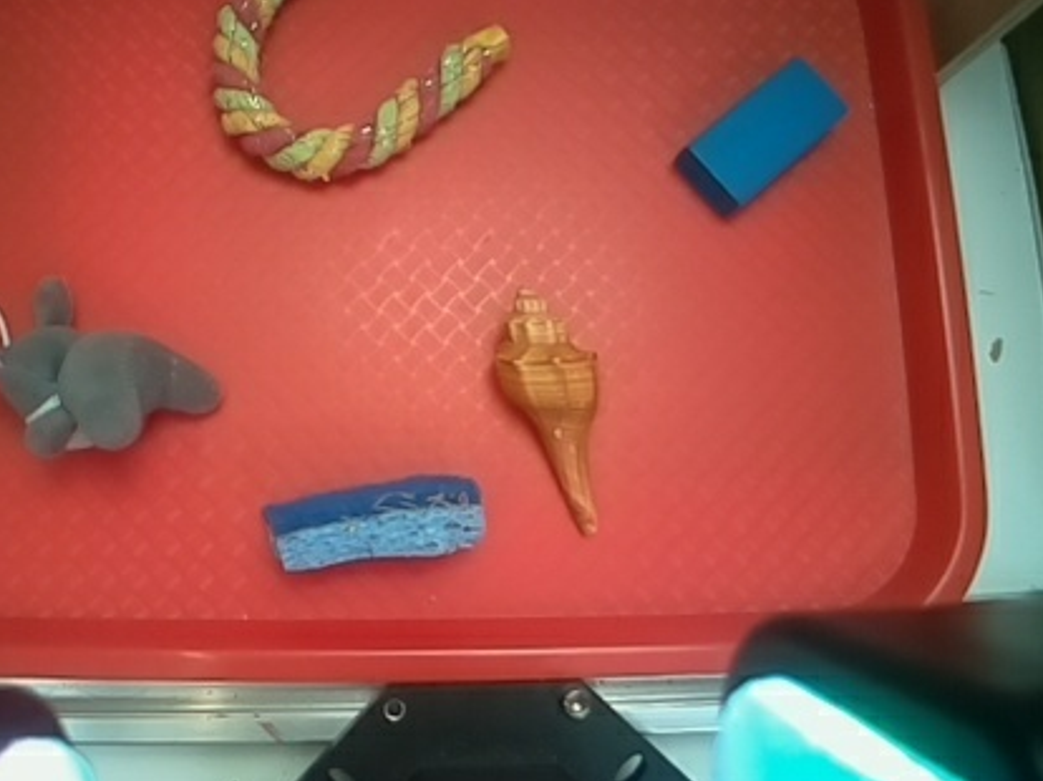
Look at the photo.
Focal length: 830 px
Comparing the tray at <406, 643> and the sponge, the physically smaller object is the sponge.
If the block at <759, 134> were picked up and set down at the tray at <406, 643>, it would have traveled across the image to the left.
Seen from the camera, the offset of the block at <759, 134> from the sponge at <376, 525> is 14.1 centimeters to the right, 14.1 centimeters up and 2.8 centimeters forward.
